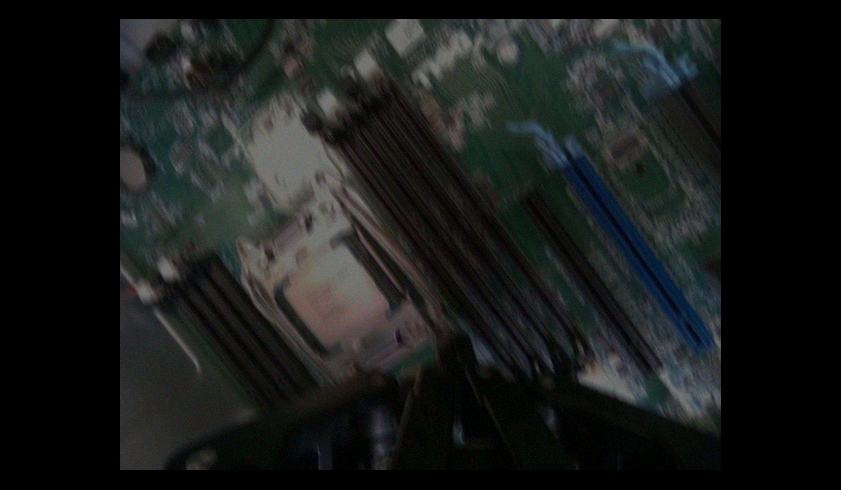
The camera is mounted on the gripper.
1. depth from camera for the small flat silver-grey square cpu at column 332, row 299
It's roughly 6.7 in from the lens.
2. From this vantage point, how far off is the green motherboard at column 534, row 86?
5.5 in.
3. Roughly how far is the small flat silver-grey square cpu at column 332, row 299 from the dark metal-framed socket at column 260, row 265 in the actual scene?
It's about 1.6 in.
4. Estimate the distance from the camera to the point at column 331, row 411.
Looks like 3.6 in.
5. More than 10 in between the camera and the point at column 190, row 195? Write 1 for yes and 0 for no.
0
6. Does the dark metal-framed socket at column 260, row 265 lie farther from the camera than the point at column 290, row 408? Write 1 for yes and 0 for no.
1
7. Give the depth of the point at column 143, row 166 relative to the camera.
I'd estimate 7.1 in.
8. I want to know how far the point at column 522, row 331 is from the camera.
Roughly 6.3 in from the viewpoint.
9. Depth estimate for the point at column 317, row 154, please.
The camera is 6.5 in from the point at column 317, row 154.
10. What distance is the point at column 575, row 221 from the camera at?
Maybe 5.8 in.
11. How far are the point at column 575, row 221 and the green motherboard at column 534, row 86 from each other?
That's roughly 2.2 in.
